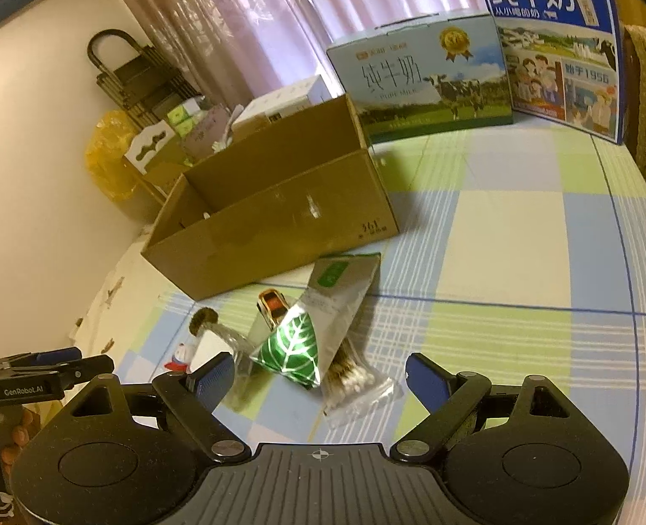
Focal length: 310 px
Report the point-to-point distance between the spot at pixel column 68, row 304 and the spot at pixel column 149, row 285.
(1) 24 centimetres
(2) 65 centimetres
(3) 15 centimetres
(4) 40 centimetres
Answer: (2) 65 centimetres
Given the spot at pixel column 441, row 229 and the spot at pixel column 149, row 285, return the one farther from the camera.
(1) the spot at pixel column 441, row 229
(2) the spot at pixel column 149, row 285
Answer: (2) the spot at pixel column 149, row 285
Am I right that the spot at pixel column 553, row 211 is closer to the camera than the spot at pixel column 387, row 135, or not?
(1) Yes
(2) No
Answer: (1) Yes
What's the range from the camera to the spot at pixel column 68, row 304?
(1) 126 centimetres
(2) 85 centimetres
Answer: (1) 126 centimetres
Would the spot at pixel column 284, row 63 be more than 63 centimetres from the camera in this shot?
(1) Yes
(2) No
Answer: (1) Yes
